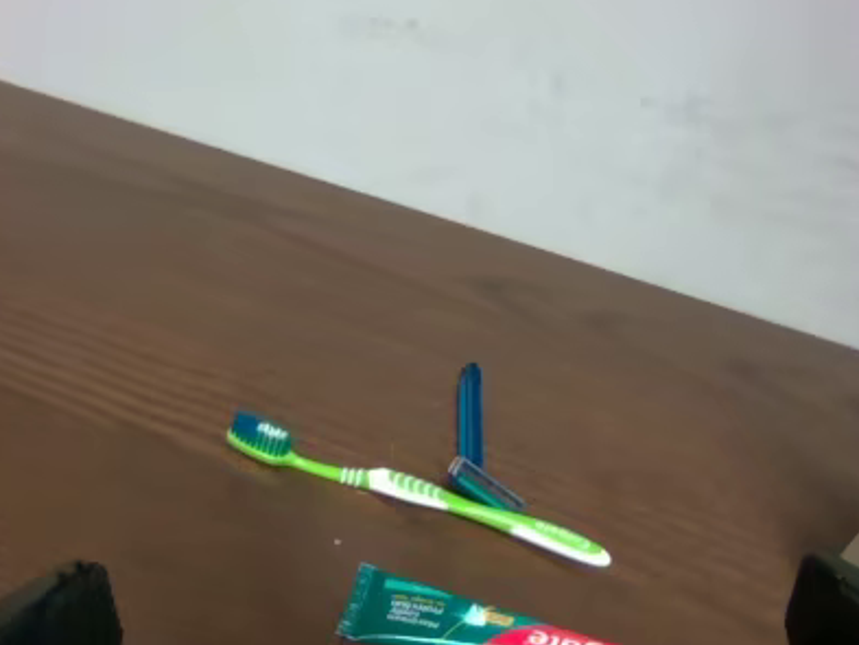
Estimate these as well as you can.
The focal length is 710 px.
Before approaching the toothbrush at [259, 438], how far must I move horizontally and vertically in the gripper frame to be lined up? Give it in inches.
left by 3.2, down by 4.4
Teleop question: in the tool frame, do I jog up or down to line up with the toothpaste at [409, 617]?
down
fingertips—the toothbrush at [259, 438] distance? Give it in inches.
9.7
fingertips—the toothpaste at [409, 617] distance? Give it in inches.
7.3
